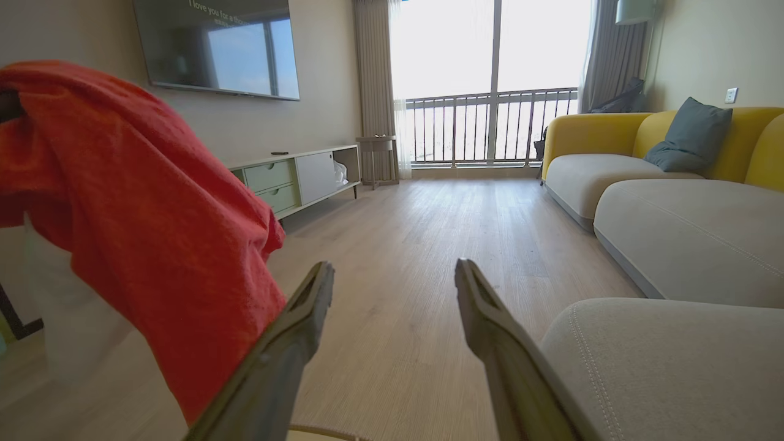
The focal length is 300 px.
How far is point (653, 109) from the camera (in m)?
2.481
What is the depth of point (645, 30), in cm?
260.1
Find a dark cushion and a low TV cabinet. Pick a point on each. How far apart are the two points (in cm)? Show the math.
Dark cushion: at (689, 138), depth ≈ 140.5 cm
Low TV cabinet: at (294, 178), depth ≈ 187.2 cm
Difference in the image plane ≈ 203.5 cm
Depth difference = 187.2 - 140.5 = 46.7 cm
Distance = sqrt(difference in the image plane^2 + depth difference^2) = sqrt(203.5^2 + 46.7^2) = 208.8 cm
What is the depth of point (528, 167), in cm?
330.8
